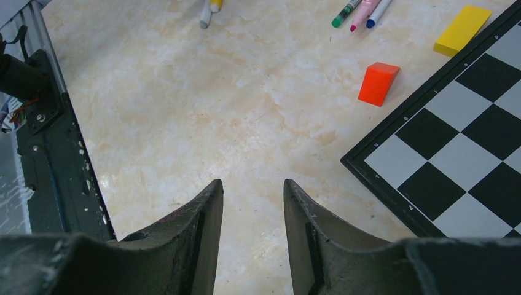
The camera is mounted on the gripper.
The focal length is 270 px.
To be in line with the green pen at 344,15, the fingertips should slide 10.4 cm right.
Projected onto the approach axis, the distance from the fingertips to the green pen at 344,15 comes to 24.1 cm.
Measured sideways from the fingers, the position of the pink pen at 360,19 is 11.5 cm right.
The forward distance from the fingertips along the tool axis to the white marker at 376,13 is 22.5 cm.
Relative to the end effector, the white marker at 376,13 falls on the right.
